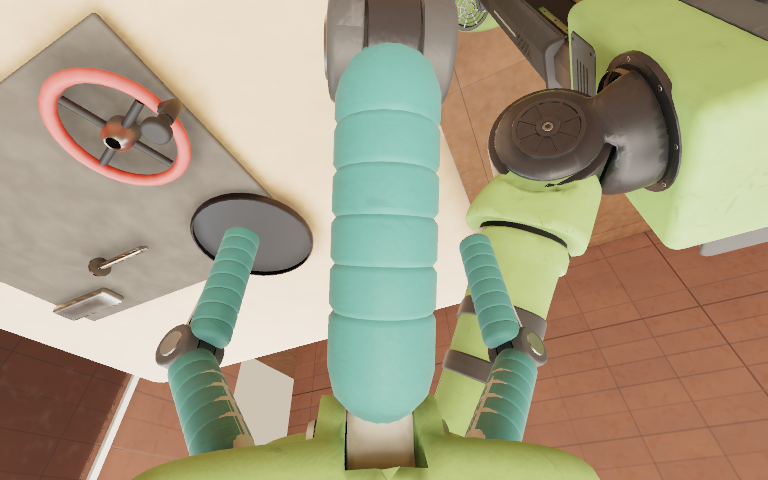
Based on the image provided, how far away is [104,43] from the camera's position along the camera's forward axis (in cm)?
37.3

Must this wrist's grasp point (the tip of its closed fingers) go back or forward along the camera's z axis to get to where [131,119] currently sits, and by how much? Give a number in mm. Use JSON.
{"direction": "forward", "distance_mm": 281}

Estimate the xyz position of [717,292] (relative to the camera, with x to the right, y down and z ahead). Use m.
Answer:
(1.965, 0.309, 2.031)

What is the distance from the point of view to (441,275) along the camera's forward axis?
750 millimetres

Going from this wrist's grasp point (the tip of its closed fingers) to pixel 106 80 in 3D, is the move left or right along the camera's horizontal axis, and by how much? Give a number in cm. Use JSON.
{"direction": "left", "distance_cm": 29.3}

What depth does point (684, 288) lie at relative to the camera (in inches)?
83.26

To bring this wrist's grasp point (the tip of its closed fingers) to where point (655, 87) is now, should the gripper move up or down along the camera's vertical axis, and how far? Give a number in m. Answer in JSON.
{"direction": "up", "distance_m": 0.093}

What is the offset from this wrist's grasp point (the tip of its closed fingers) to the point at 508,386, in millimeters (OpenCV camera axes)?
(44, 64, -27)

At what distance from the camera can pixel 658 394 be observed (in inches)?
73.60

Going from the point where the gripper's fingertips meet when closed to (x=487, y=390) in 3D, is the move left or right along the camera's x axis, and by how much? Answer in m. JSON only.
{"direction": "right", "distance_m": 0.038}

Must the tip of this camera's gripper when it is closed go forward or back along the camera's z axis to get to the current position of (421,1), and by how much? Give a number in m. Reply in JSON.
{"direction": "back", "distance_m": 0.086}

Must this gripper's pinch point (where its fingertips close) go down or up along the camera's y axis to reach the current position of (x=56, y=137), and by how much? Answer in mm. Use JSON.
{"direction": "up", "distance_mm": 104}

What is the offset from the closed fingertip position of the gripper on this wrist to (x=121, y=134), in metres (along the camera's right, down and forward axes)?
(-0.307, -0.106, 0.283)

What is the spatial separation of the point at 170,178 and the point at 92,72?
14.2cm

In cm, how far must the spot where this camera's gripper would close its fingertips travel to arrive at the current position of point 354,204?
9.1

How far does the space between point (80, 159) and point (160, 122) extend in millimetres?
194

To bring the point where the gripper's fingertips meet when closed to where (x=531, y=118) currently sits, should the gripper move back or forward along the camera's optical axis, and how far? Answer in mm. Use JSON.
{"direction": "forward", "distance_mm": 155}

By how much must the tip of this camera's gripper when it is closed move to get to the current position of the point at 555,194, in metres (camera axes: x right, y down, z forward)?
(0.141, -0.015, 0.140)

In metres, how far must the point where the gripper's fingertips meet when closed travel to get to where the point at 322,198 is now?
0.454

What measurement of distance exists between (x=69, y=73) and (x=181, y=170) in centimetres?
14.3
